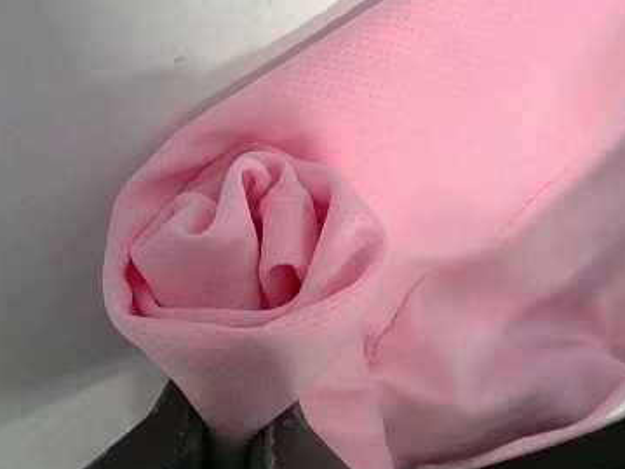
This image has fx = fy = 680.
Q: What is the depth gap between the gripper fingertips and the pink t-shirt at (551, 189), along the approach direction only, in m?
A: Estimated 0.059 m.
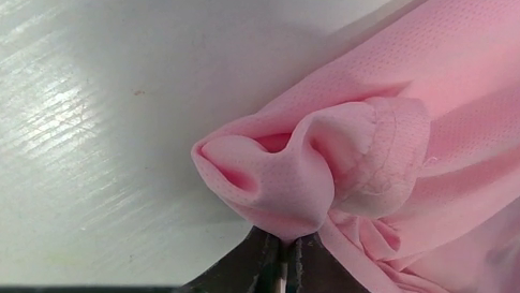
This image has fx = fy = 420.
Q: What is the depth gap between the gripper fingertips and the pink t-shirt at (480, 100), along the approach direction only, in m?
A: Estimated 0.032 m.
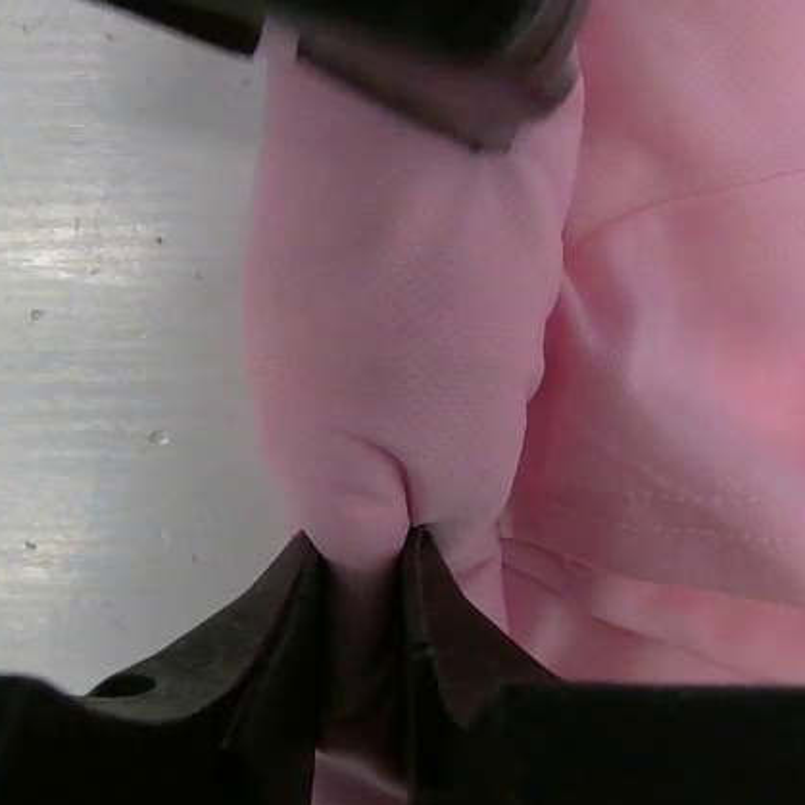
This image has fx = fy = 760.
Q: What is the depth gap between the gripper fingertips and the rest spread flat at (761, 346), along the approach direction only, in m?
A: Estimated 0.031 m.
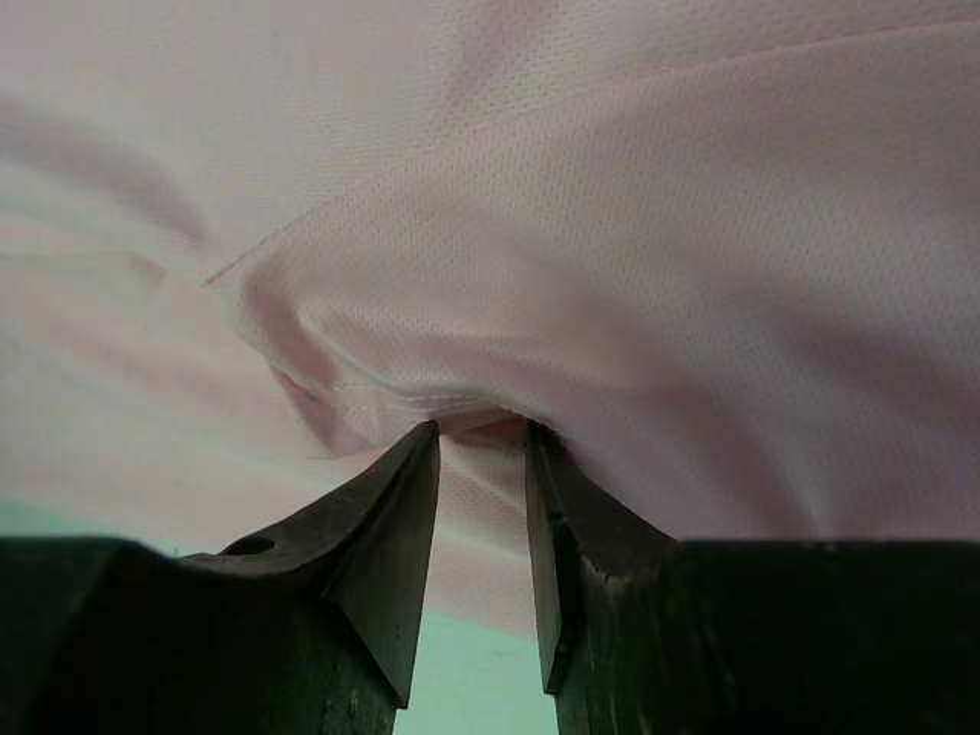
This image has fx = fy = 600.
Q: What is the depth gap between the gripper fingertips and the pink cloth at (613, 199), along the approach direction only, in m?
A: Estimated 0.019 m.
